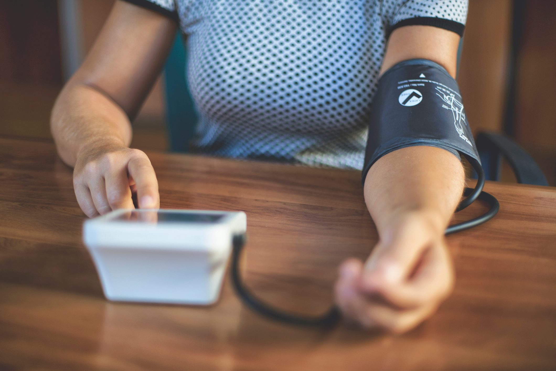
(1) Width across the blood pressure cuff at [417, 112], please.
Solution: ~11.3 centimetres
(2) Please compute the straight-line distance between the white plastic casing at [161, 256] and the blood pressure cuff at [417, 112].
Solution: ~36.8 centimetres
(3) From this vantage point, how far off is the blood pressure cuff at [417, 112]?
Solution: ~67.9 centimetres
